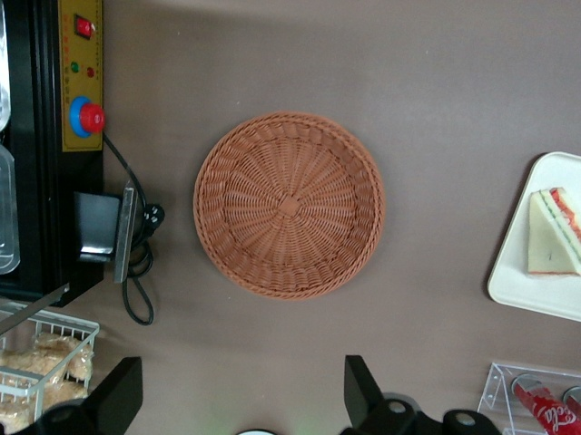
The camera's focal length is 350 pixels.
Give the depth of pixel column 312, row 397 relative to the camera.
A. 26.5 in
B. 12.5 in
A.

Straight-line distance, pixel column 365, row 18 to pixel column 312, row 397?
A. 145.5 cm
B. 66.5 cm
B.

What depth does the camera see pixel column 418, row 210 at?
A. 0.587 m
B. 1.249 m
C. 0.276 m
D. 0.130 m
A.

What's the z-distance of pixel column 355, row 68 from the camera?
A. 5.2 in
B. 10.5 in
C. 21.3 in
C.

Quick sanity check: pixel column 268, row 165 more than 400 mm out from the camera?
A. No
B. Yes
B.

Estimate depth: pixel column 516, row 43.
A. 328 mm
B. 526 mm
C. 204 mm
B.

